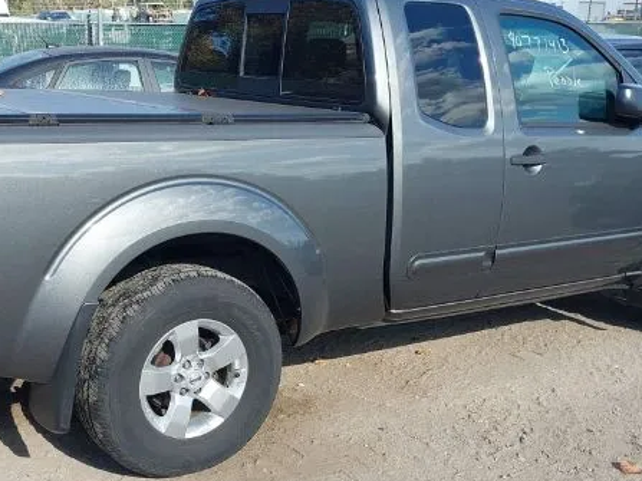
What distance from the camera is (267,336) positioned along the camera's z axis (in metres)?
4.17

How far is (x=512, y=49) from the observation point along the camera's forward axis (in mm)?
5062

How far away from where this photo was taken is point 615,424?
4.85 meters

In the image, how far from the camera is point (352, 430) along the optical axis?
465 cm

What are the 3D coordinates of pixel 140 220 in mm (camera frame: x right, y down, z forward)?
(-683, -76, 3731)

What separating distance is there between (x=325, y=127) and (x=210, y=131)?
572mm

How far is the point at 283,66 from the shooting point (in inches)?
203

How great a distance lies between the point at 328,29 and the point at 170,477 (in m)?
2.25

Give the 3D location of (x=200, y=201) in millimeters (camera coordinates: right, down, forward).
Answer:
(-472, -151, 3883)

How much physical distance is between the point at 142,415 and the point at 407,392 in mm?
1704

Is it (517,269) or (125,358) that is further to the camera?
(517,269)

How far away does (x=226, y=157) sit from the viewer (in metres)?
3.98

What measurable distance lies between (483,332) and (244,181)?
2.61 m

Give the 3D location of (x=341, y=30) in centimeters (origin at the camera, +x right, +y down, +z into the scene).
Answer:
(9, -99, 479)

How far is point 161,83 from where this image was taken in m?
8.07

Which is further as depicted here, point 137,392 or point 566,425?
point 566,425

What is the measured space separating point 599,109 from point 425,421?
6.24 feet

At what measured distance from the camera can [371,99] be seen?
14.9 feet

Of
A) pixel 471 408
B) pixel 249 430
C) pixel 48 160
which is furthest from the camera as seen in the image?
pixel 471 408

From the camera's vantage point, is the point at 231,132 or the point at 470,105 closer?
the point at 231,132

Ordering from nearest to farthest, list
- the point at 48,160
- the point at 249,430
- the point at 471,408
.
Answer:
the point at 48,160, the point at 249,430, the point at 471,408

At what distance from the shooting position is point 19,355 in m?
3.61

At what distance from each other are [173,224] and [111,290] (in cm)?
37
